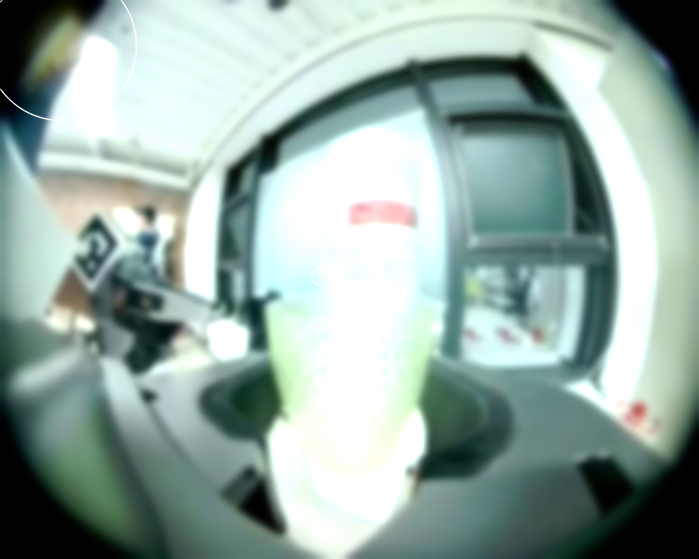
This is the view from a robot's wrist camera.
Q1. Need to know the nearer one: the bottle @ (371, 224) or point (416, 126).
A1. The bottle @ (371, 224).

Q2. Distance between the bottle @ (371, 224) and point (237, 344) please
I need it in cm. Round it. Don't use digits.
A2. One hundred fifty-three centimetres.

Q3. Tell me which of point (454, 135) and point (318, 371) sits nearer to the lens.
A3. Point (318, 371).

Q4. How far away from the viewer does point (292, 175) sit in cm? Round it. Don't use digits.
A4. One hundred thirty-one centimetres.

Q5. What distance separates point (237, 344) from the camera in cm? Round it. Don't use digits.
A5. One hundred twenty-two centimetres.

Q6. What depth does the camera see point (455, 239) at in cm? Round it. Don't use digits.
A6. Sixty-eight centimetres.

